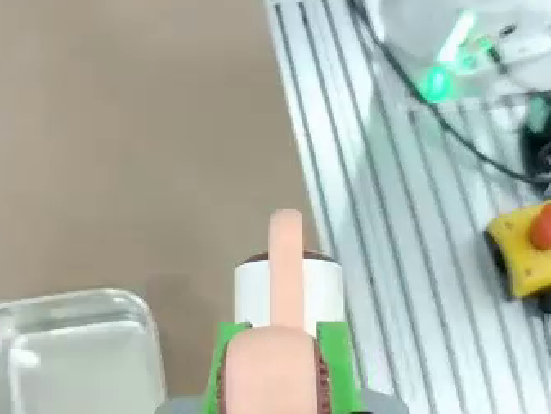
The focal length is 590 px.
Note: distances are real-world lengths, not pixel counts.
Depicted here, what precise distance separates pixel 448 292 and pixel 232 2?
0.342 metres

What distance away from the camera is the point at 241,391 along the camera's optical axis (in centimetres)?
11.0

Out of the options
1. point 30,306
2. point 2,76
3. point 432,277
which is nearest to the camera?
point 30,306

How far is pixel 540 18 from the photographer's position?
24.73 inches

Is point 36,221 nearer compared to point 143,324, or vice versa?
point 143,324

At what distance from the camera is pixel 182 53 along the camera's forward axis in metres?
0.486

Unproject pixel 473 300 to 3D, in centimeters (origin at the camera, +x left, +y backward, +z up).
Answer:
(-19.5, -55.9, -9.2)

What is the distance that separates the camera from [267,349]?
11.5 cm

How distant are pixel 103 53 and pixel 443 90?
0.369 metres

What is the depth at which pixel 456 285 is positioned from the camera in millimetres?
566

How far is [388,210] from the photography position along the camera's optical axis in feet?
1.954

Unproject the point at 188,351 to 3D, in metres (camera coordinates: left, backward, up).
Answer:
(0.059, -0.394, -0.098)

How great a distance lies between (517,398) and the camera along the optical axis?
521 mm

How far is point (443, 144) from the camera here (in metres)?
0.624

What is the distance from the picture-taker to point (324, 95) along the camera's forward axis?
646 millimetres

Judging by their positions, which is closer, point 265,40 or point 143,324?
point 143,324

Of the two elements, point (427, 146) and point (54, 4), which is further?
point (427, 146)

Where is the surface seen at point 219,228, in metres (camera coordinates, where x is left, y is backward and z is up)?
(0.040, -0.428, -0.015)

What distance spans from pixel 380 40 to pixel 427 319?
32.1 centimetres

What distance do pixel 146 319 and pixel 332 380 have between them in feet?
0.787

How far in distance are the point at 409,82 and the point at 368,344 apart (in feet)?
0.949

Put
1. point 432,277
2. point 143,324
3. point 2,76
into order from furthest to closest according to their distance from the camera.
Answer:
point 432,277
point 2,76
point 143,324

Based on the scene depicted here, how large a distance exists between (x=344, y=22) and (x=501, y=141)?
0.763ft
